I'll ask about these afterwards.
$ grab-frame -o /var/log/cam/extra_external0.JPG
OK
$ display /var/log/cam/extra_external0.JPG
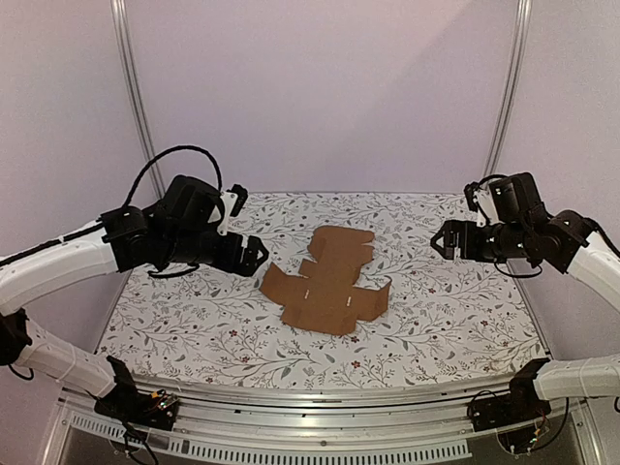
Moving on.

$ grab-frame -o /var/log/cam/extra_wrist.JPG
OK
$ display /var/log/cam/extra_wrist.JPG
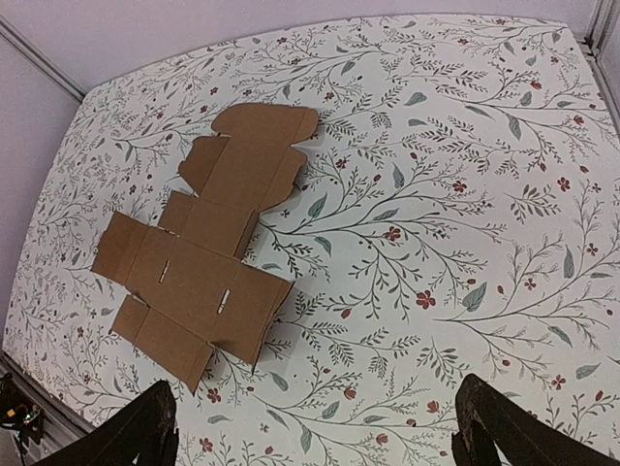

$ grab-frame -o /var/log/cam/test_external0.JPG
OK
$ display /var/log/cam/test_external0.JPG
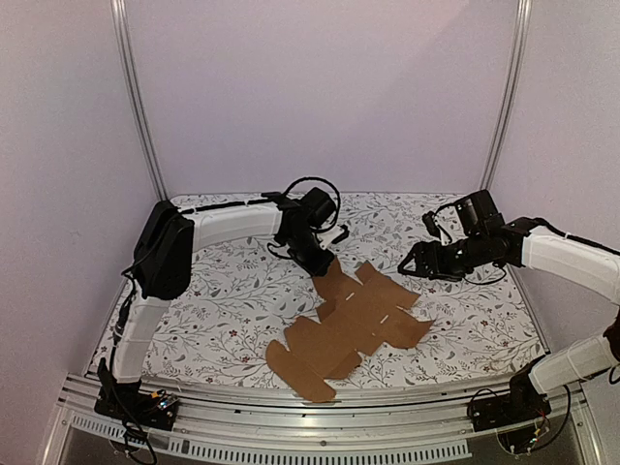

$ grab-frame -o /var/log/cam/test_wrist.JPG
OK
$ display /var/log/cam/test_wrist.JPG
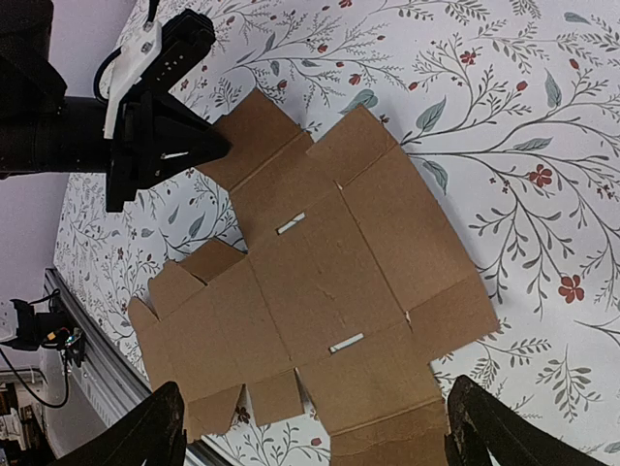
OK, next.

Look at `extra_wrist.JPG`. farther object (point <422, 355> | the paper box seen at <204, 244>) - the paper box seen at <204, 244>
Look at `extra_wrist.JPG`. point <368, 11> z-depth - 46.4 centimeters
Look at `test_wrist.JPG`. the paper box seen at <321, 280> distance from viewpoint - 24.9 centimeters
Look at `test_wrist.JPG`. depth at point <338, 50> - 27.1 centimeters
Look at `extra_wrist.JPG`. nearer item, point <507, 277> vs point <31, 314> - point <507, 277>
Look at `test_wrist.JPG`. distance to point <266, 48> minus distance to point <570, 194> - 15.2 centimeters
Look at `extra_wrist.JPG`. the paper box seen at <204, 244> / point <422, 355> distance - 28.3 centimeters
